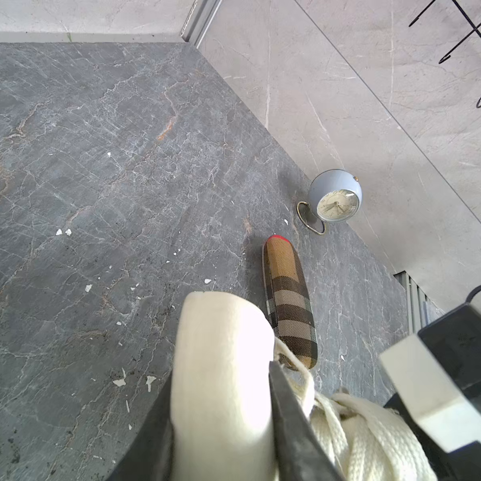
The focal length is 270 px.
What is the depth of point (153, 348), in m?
0.24
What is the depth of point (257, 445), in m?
0.07
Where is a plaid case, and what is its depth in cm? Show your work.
Position in the image: (290, 313)
Edge pixels: (266, 306), (309, 298)
Size in pixels = sqrt((309 - 266)^2 + (306 - 298)^2) = 44 px
Physical size ≈ 5.4 cm
Depth = focal length * physical size / size in pixels = 270 * 5.4 / 44 = 33.1 cm
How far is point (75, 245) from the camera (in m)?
0.24
